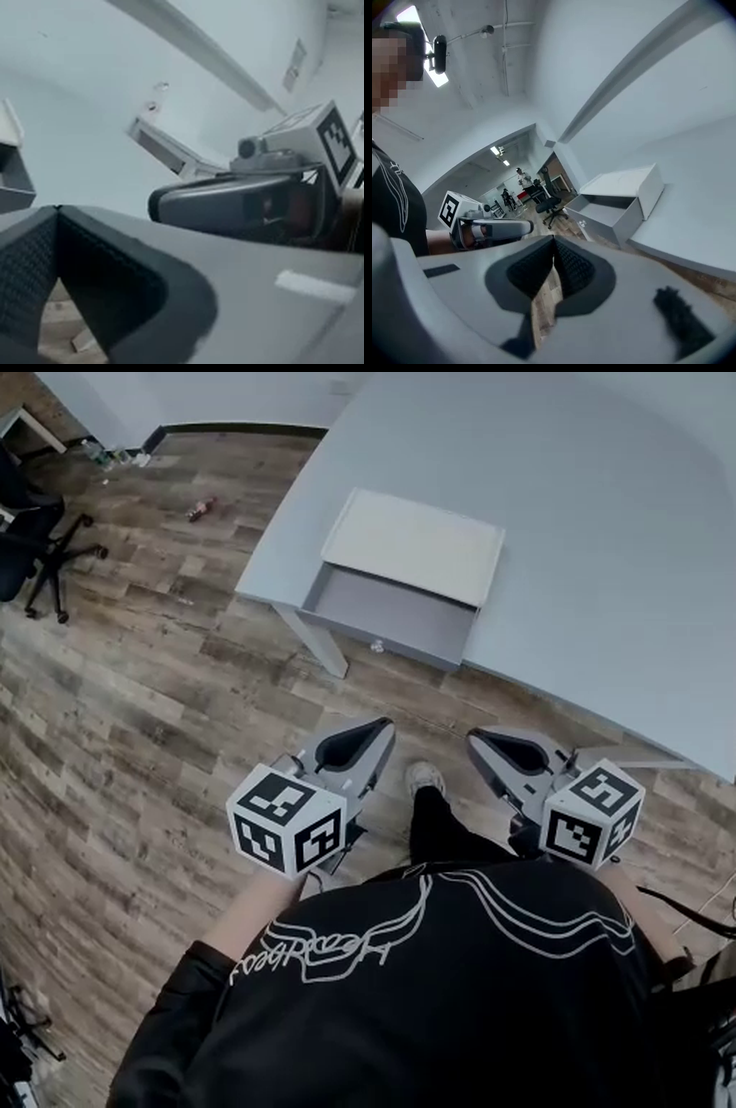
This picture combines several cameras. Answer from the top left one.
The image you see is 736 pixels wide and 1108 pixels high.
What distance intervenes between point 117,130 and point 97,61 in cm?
58.8

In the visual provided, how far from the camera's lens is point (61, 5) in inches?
36.62

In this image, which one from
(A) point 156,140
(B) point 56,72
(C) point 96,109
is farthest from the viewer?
(A) point 156,140

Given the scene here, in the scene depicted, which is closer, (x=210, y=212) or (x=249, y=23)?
(x=210, y=212)

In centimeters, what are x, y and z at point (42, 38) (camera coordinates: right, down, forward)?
(-66.4, -70.9, 95.9)

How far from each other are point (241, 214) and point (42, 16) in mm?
1269

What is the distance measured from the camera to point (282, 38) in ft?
8.20

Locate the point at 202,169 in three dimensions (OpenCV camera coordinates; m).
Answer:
(0.121, -0.071, 1.595)

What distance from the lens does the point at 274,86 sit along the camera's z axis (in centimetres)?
282.9

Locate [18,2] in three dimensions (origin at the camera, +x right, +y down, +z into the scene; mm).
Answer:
(-704, -824, 766)

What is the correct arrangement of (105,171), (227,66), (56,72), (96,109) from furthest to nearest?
(227,66) > (96,109) > (56,72) > (105,171)

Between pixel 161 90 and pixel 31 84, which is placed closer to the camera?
pixel 31 84

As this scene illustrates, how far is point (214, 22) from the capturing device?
1.63 m

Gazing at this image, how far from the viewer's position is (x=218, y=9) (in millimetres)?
1596

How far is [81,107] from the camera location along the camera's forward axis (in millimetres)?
1016

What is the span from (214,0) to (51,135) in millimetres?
1599

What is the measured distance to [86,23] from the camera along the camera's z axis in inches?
42.80

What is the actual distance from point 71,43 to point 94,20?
0.636 ft

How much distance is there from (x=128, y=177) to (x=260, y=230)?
1.481ft

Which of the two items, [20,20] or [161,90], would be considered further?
[161,90]

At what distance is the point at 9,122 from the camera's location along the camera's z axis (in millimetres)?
278

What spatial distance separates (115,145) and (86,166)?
292 millimetres

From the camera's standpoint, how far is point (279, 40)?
2.46 metres
